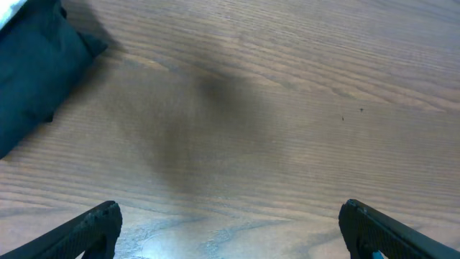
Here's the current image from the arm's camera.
fingers to the dark garment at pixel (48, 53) how far
[centimetres]
21.9 centimetres
